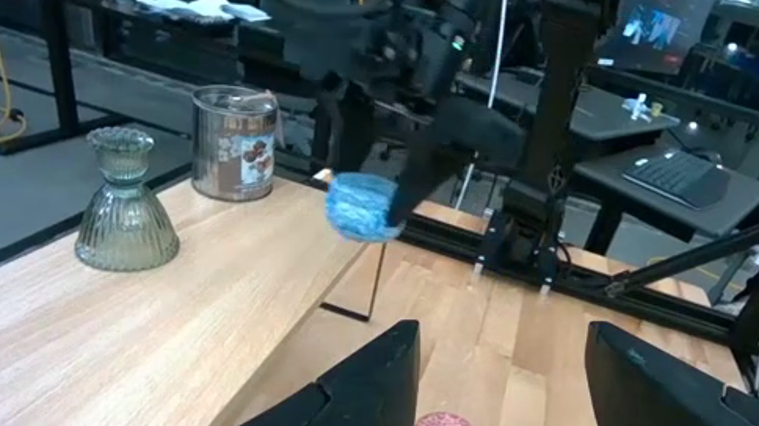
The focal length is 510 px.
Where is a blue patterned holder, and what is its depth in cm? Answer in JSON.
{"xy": [361, 193], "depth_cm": 37.0}
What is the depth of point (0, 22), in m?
3.553
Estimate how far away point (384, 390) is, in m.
0.074
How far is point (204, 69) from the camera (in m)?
3.499
